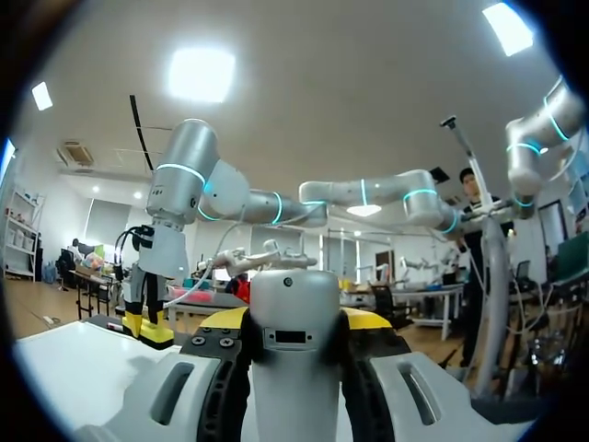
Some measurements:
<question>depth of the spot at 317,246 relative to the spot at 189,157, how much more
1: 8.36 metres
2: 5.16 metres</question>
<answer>2: 5.16 metres</answer>
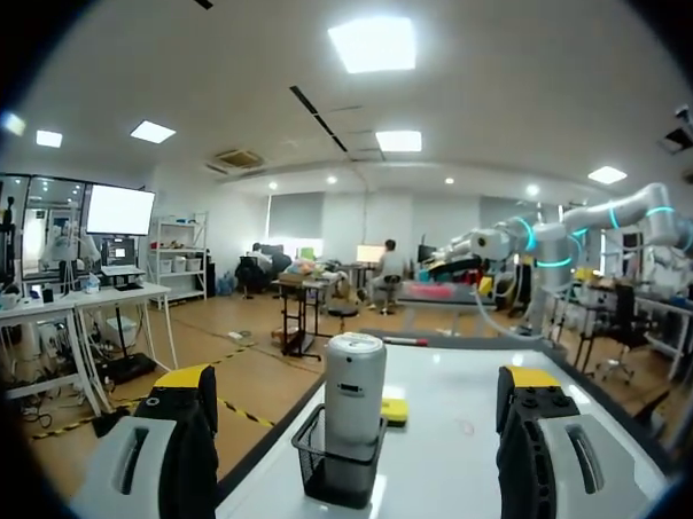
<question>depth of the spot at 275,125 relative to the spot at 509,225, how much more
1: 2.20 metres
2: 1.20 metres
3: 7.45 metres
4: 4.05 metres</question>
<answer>1: 2.20 metres</answer>
